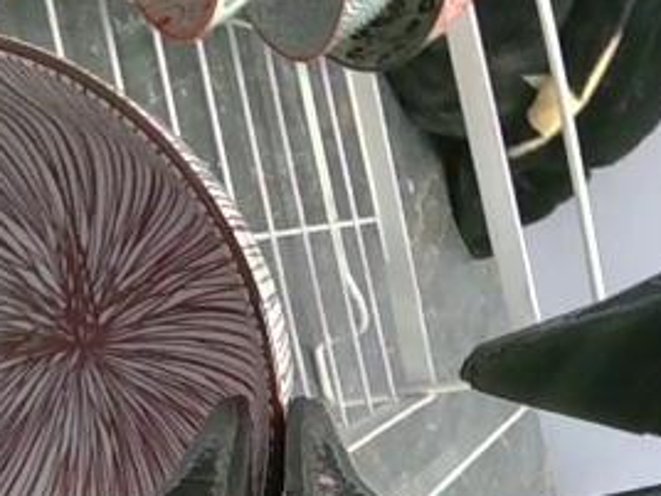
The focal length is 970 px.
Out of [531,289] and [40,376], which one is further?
[531,289]

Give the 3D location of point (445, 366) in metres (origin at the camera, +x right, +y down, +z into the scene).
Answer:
(0.076, 0.080, 0.647)

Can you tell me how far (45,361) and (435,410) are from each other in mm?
456

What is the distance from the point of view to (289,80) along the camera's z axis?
51.2cm

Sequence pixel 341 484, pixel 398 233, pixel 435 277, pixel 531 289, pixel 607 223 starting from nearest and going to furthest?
pixel 341 484, pixel 531 289, pixel 398 233, pixel 435 277, pixel 607 223

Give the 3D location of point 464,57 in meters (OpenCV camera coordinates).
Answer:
(0.062, -0.087, 0.453)

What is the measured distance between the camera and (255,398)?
154 millimetres

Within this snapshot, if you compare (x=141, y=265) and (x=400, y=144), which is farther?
(x=400, y=144)

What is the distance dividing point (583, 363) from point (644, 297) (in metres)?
0.025

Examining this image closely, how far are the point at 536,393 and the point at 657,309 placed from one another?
41 millimetres

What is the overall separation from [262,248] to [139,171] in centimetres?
28.8

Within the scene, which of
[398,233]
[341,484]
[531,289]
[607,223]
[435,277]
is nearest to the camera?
[341,484]

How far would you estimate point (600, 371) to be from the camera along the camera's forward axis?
272 millimetres

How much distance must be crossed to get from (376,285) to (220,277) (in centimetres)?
41.1

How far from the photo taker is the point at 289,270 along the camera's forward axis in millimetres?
472

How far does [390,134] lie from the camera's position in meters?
0.636

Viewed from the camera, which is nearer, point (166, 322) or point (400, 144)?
point (166, 322)

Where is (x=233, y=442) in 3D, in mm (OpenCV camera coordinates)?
(-12, 24, 119)

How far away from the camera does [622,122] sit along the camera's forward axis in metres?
0.644

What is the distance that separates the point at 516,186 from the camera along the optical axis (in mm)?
697

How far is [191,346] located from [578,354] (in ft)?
0.449

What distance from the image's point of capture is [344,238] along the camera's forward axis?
0.539 m

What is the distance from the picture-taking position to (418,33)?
1.174 feet
